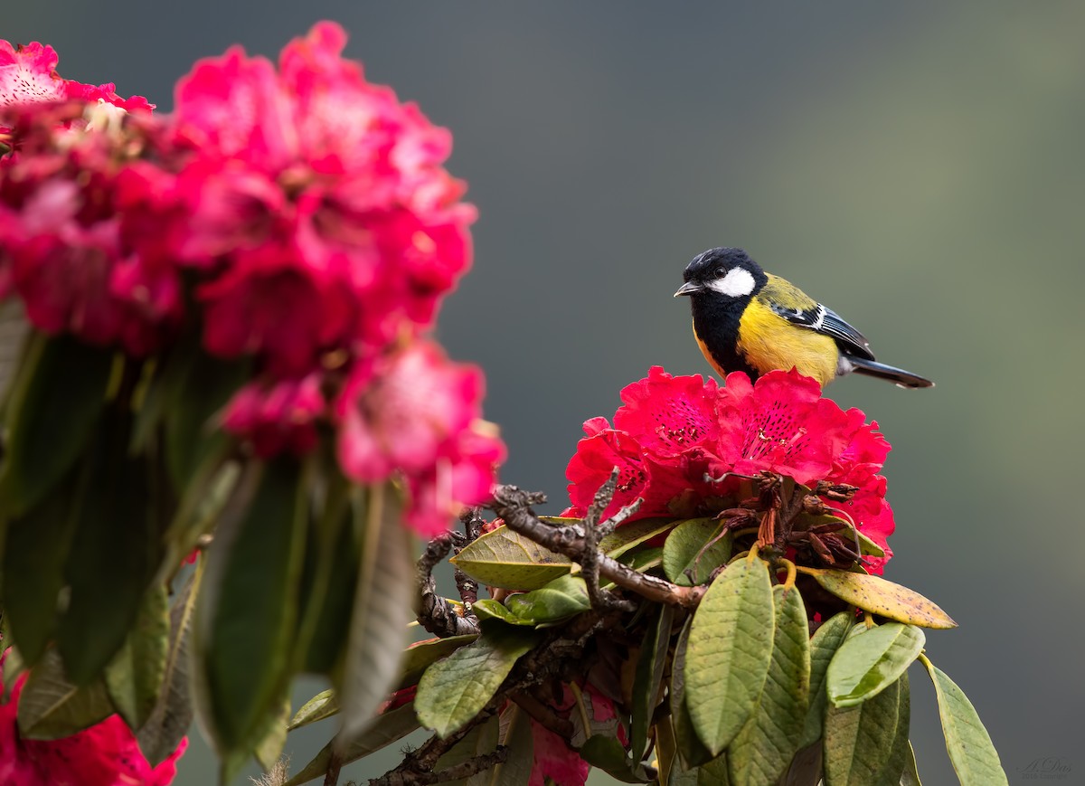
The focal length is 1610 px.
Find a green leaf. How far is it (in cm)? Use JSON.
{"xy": [251, 607], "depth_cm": 50.0}
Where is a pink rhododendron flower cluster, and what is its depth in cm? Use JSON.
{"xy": [729, 444], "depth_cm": 73.0}
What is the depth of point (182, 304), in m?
0.52
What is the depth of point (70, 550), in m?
0.52
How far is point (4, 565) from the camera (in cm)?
52.0
